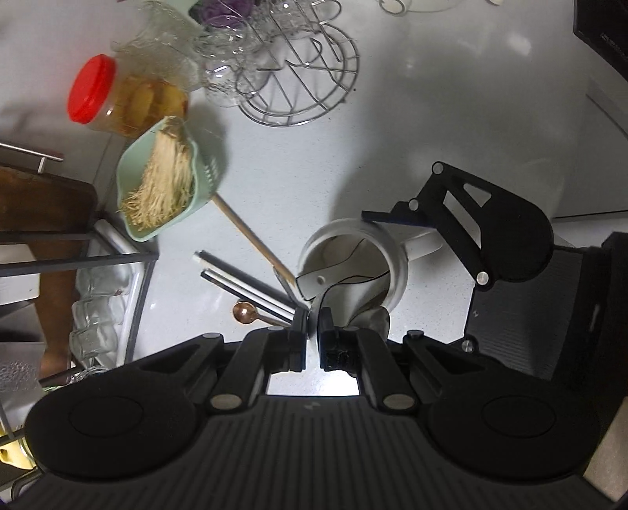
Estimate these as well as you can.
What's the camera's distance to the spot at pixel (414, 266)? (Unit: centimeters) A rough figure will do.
Its depth is about 31 cm.
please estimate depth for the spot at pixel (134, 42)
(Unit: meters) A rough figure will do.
About 0.24 m from the camera.
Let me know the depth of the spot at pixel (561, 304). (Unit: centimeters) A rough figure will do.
Looks like 10 cm.
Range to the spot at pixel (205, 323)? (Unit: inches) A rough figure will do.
15 in.
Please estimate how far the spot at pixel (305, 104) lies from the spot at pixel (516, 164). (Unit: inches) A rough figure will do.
My estimate is 10 in.
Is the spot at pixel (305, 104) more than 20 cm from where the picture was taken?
yes
